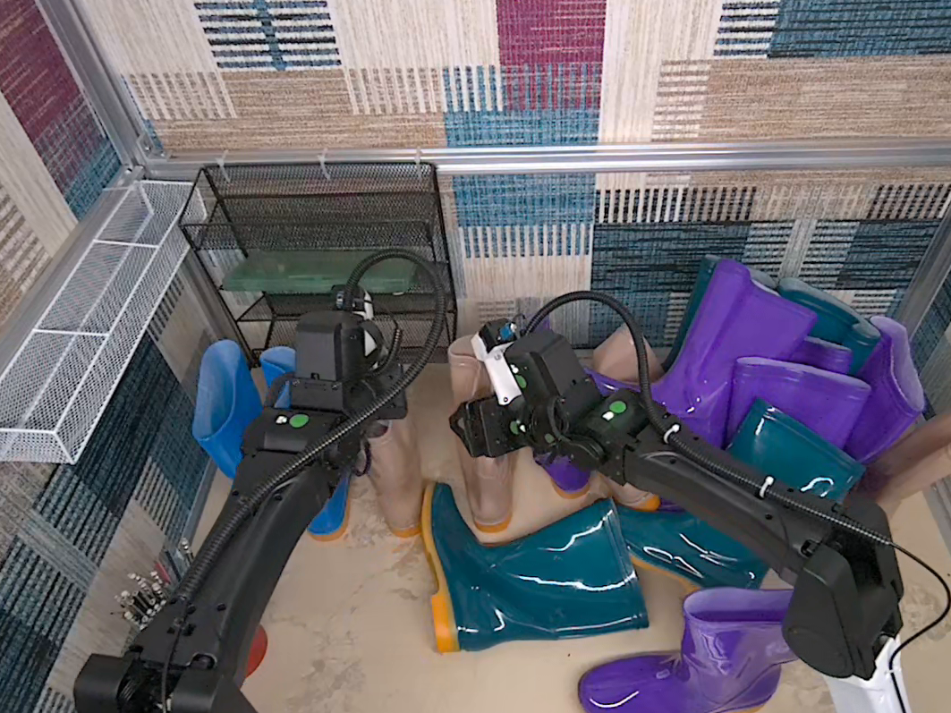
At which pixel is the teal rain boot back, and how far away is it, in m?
(833, 319), 0.925 m
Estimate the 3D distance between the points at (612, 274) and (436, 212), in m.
0.323
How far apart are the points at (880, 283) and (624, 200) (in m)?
0.480
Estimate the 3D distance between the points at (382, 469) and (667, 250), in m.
0.599
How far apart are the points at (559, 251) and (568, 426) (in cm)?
53.3
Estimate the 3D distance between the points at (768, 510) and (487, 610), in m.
0.448
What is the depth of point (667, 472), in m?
0.589
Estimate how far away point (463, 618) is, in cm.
85.9
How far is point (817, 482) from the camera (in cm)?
87.2
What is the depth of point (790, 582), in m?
0.539
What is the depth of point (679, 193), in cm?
103.5
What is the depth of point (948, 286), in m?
1.107
